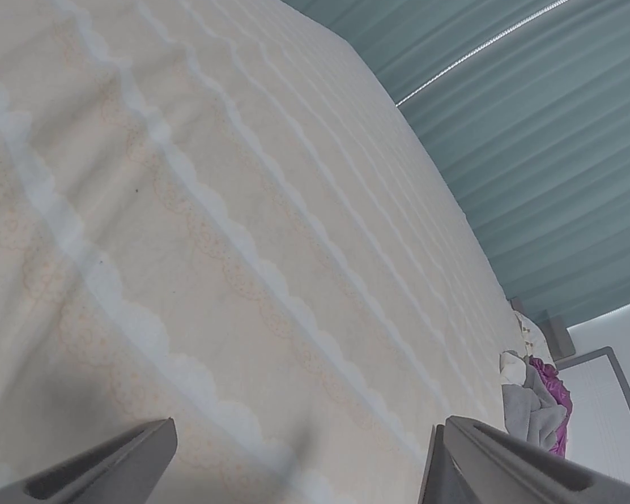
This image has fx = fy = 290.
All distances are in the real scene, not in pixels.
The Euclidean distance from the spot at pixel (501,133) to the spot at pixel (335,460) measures 1.63 m.
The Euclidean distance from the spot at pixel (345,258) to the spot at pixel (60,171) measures 0.20 m.
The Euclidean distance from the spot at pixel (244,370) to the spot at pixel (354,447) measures 0.09 m.
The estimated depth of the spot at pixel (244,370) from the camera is 0.13 m.
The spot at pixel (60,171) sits 0.10 m from the camera.
